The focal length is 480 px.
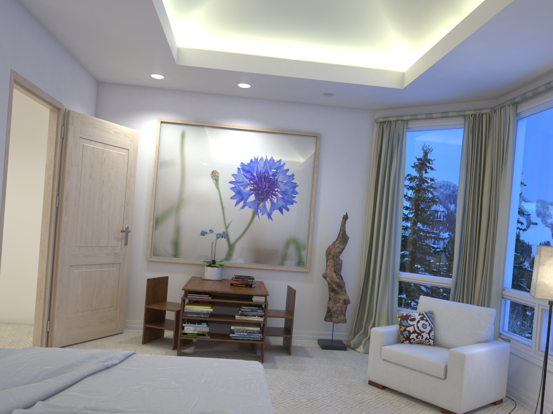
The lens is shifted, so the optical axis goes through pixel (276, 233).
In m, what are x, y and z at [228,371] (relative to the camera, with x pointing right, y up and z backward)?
(-0.22, -0.64, -2.18)

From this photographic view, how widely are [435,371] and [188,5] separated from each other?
3.30 m

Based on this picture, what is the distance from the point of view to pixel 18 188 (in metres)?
4.79

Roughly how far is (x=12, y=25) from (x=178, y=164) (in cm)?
210

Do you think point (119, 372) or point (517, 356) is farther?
point (517, 356)

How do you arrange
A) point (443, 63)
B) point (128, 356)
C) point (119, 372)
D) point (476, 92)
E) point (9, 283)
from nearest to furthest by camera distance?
point (119, 372) → point (128, 356) → point (443, 63) → point (476, 92) → point (9, 283)

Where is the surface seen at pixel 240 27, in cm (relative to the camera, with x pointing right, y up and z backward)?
(-31, 174, -404)

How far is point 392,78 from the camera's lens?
424cm

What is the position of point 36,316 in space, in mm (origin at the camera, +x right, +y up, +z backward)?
(-1973, -692, -3931)

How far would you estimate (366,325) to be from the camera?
4.97m

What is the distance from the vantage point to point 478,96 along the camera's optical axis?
4291 millimetres

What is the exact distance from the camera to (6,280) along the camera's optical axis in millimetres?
4800

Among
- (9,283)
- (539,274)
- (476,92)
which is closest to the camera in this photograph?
(539,274)

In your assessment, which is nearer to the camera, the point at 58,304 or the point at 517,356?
the point at 517,356

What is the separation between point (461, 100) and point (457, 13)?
1.26m

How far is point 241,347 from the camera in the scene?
181 inches

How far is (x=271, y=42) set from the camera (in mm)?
4163

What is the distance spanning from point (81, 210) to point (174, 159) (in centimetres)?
113

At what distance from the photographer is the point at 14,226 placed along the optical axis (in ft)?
15.7

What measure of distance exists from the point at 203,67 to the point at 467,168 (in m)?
2.56

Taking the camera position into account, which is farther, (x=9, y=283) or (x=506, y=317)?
(x=9, y=283)

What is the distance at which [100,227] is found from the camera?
4.38 metres

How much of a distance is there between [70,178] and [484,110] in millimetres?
3682
